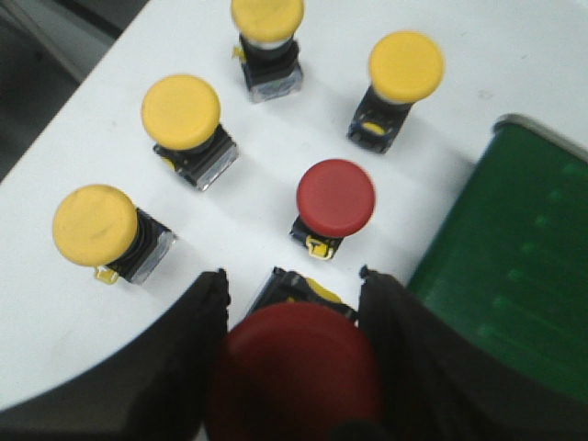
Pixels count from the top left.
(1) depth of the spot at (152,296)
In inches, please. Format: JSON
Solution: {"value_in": 10.7}
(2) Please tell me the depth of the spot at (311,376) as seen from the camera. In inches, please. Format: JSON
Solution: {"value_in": 4.0}
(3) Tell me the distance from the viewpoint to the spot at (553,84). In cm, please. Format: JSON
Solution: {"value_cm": 31.2}
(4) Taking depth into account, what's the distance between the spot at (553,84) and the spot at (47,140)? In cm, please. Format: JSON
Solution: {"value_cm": 34.1}
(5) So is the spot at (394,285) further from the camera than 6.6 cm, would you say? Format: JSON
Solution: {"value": true}
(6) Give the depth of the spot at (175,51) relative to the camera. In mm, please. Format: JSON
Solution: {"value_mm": 311}
